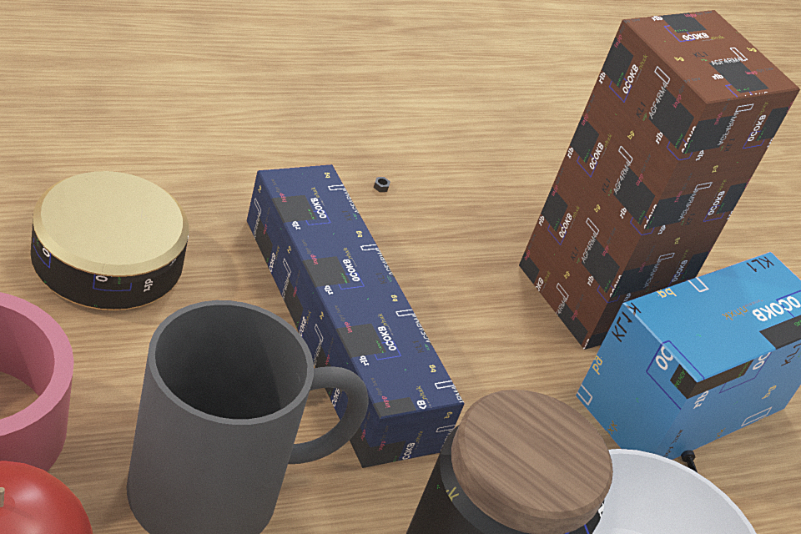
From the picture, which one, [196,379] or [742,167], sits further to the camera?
[742,167]

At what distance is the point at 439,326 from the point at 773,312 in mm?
191

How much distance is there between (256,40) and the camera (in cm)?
92.2

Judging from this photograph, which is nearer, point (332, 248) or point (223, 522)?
point (223, 522)

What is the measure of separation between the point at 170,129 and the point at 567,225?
0.27 m

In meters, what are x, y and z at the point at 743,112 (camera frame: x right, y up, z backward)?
(0.181, 0.082, -0.667)

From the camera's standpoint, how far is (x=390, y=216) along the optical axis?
2.673ft

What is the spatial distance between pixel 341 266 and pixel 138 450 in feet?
0.57

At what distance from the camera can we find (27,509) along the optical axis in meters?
0.51

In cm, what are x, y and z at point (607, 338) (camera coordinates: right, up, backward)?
(11.5, -4.0, -70.2)

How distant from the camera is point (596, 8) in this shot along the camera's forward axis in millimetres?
1082

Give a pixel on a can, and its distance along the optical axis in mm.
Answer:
(108, 240), 686 mm

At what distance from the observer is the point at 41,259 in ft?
2.25

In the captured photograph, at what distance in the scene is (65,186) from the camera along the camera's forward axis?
2.326ft

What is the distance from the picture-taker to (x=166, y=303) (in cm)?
71.1

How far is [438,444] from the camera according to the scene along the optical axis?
67.3cm

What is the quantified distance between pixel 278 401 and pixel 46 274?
0.17 meters

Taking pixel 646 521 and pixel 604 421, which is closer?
pixel 646 521
